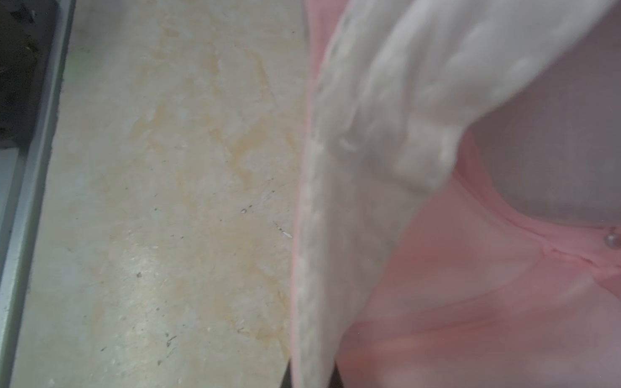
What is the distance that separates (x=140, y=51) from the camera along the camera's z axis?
313mm

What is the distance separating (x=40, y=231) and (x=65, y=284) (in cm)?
5.0

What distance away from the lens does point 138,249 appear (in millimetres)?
221

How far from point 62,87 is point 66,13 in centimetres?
10.9

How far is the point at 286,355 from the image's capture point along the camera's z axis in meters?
0.20

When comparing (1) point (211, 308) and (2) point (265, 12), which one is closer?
(1) point (211, 308)

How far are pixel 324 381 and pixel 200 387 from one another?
161mm

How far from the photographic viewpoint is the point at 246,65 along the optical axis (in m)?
0.32

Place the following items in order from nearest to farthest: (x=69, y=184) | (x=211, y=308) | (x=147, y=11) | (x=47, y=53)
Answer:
1. (x=211, y=308)
2. (x=69, y=184)
3. (x=47, y=53)
4. (x=147, y=11)

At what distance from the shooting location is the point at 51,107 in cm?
27.1

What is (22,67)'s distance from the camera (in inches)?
10.64

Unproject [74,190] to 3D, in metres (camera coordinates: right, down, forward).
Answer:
(-0.200, -0.003, 0.238)

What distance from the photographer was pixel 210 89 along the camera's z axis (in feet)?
0.98

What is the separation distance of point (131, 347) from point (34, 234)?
119 mm

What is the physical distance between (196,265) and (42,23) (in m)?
0.30

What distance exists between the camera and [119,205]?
0.774 ft

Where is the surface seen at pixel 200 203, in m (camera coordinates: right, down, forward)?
(-0.094, 0.008, 0.242)

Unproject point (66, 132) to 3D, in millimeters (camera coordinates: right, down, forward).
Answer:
(-224, -52, 261)

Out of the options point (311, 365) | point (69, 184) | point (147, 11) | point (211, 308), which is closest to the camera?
point (311, 365)

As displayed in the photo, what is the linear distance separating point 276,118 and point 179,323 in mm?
190

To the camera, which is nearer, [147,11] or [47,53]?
[47,53]

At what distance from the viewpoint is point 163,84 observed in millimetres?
296
